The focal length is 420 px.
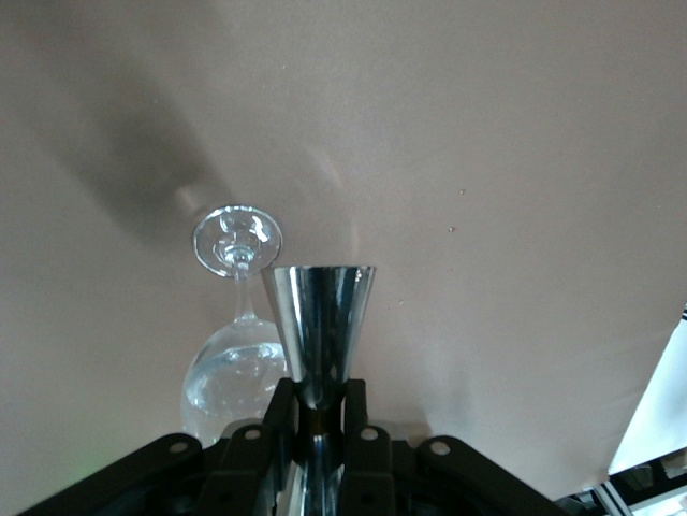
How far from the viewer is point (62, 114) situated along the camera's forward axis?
0.800ft

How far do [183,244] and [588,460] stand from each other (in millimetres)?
1058

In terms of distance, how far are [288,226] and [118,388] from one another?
25.0 centimetres

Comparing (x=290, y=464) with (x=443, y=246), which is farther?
(x=443, y=246)

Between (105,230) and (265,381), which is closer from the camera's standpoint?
(265,381)

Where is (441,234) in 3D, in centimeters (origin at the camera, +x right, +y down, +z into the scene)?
(8.7, -2.6, 38.2)

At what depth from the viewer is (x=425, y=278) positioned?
16.37 inches

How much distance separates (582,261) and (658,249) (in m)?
0.10

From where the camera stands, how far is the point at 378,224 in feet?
1.17

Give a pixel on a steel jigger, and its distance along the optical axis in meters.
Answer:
(319, 324), 0.134 meters

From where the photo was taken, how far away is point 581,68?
0.31 m

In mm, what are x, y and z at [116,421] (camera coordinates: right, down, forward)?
(-248, 171, 445)

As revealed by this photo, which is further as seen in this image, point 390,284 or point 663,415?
point 663,415

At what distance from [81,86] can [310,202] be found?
162mm

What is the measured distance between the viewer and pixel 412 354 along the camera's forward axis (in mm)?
498

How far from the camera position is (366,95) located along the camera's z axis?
0.921 ft

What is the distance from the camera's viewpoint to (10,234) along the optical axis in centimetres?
28.3

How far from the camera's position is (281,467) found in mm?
128
